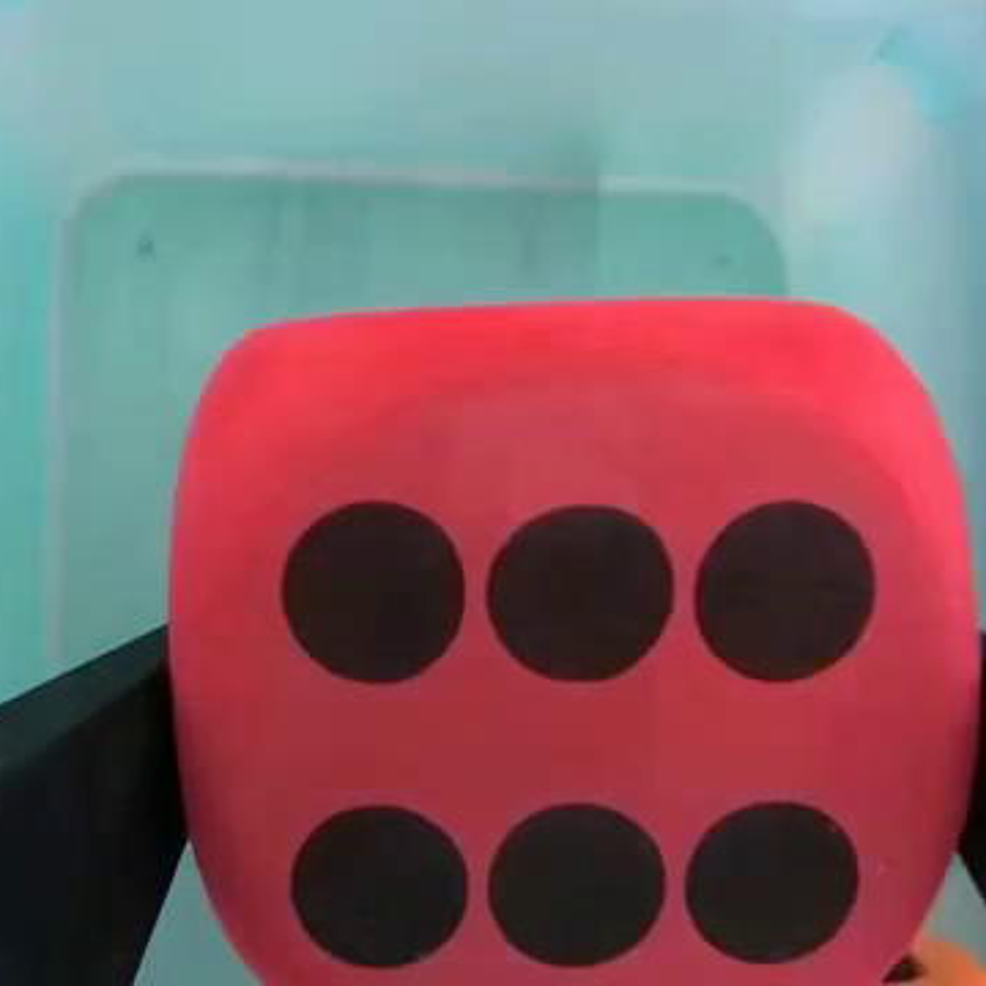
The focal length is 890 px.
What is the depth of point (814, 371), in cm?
7.9
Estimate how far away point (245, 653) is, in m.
0.080
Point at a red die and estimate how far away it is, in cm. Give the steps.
Location: (576, 658)
Edges: (173, 643), (976, 643)
Span in pixels = 976 − 173 = 803 px
Physical span ≈ 7.5 cm
Distance from the camera = focal length × physical span ÷ span in pixels = 890 × 7.5 ÷ 803 = 8.3 cm
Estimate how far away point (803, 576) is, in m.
0.080
